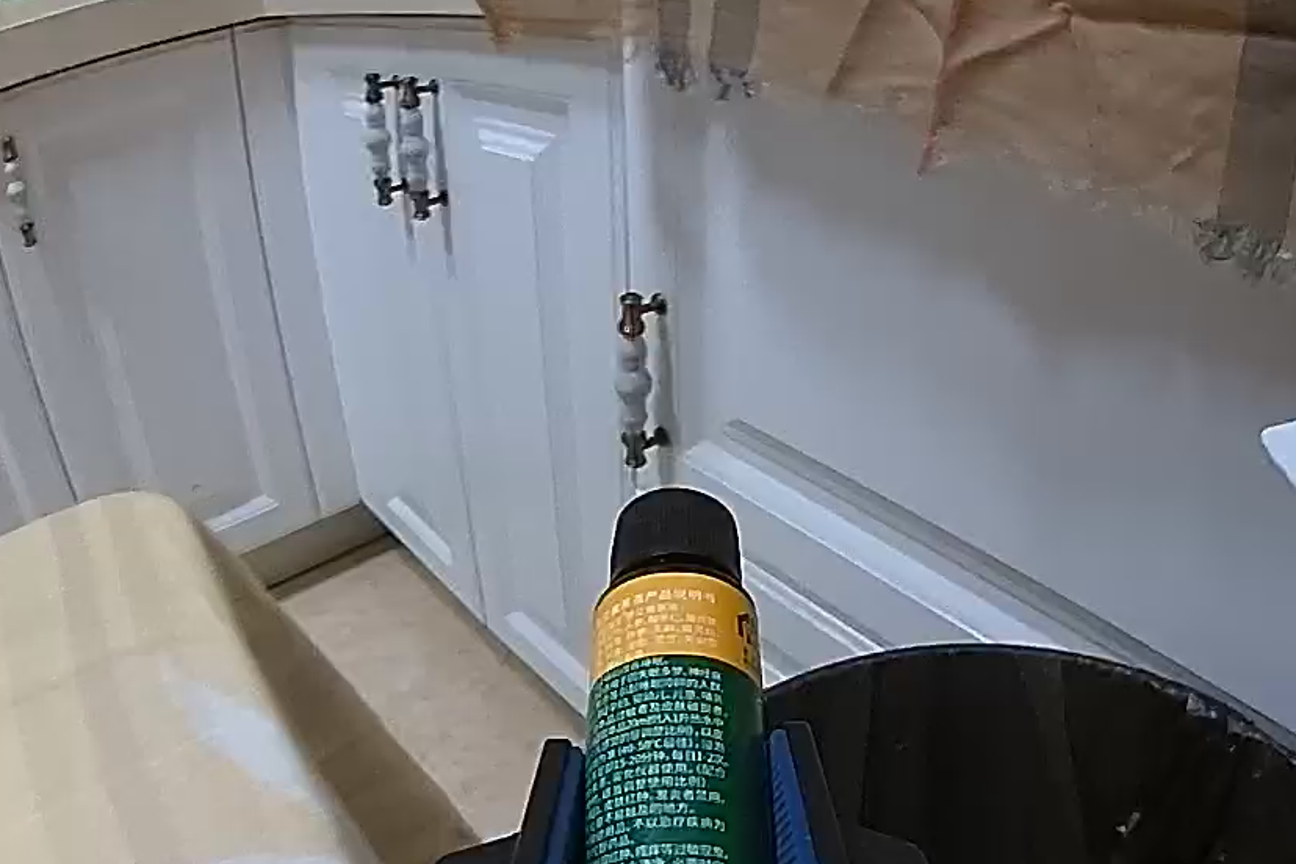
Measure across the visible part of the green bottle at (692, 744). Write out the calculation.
Real size ~ 2.1 cm
Opposite edges: (587, 740), (761, 747)
Apparent size = sqrt((761 - 587)**2 + (747 - 740)**2) = 174 px
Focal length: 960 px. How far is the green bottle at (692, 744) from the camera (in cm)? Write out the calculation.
Depth = focal length * real size / apparent size = 960 * 2.1 / 174 = 11.6 cm
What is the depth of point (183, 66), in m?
0.809
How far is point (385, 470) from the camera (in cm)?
110.3
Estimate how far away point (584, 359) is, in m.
0.662
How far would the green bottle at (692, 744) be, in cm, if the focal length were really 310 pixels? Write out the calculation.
Depth = focal length * real size / apparent size = 310 * 2.1 / 174 = 3.7 cm
